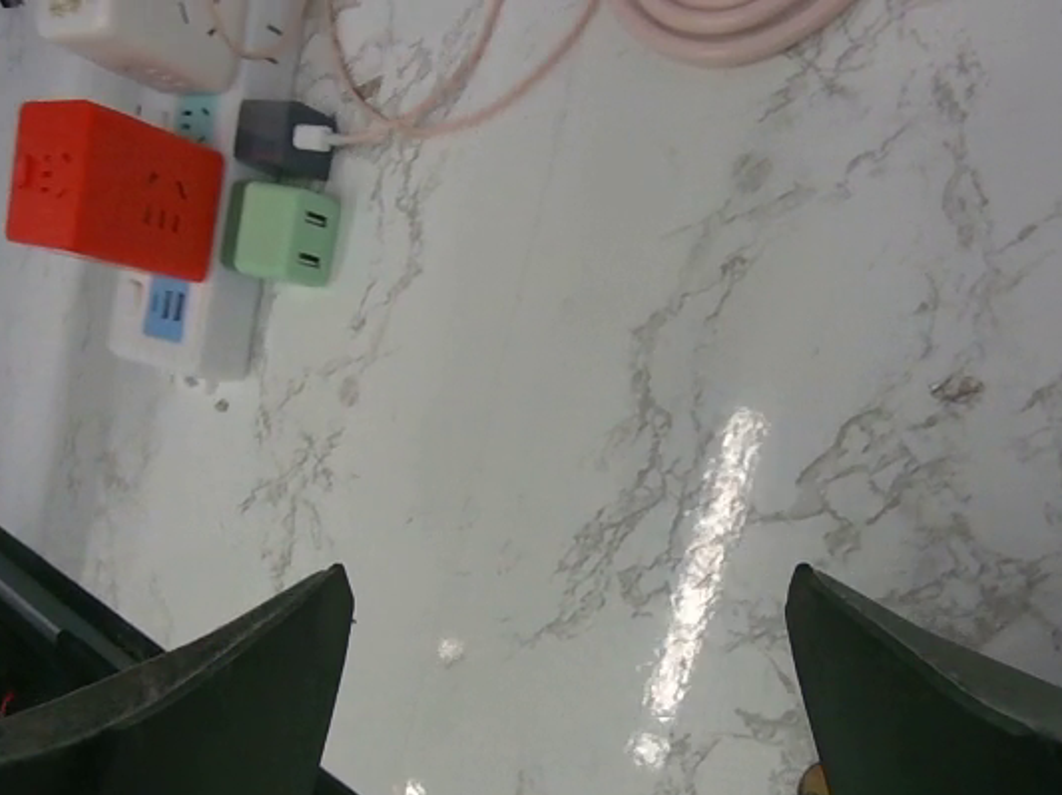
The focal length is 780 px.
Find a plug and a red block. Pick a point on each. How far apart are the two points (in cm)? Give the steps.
Plug: pixel (275, 144), depth ≈ 33.2 cm
Red block: pixel (108, 188), depth ≈ 30.2 cm
Gap in the image plane ≈ 6.2 cm
Depth gap = 33.2 − 30.2 = 3.0 cm
Straight-line distance = √(gap in the image plane² + depth gap²) = √(6.2² + 3.0²) = 6.9 cm
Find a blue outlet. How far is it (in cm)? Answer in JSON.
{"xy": [170, 293], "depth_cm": 36.9}
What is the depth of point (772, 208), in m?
0.248
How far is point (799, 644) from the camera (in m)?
0.142
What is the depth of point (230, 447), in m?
0.393
